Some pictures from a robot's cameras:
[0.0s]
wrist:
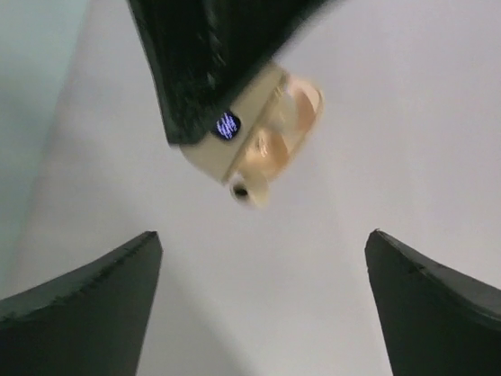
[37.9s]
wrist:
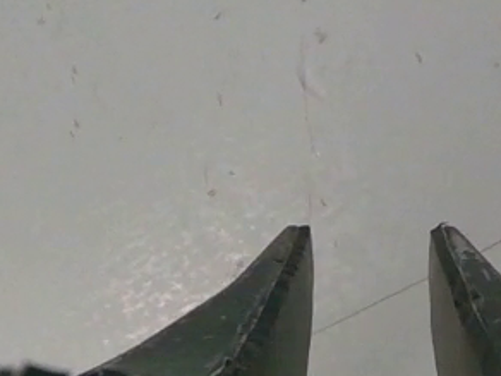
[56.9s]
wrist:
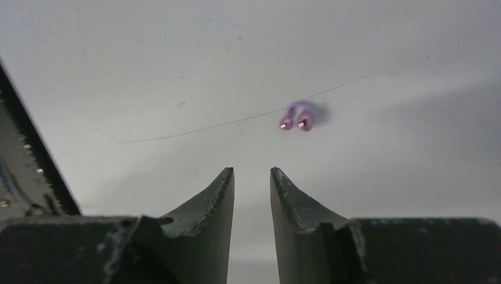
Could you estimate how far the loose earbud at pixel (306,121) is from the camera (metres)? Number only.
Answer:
0.223
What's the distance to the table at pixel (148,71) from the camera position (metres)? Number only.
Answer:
0.241
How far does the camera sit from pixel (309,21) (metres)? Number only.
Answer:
0.204
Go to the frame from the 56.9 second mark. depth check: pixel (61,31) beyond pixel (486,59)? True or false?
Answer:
True
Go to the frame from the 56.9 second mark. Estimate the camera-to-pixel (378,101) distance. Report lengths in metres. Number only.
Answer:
0.218
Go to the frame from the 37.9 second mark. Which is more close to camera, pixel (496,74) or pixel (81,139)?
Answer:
pixel (496,74)
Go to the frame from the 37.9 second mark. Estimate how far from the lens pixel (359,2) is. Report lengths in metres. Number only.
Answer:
0.178
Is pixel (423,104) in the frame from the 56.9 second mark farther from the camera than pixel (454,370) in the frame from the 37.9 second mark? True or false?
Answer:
True
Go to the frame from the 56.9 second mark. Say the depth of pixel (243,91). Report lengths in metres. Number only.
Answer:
0.234
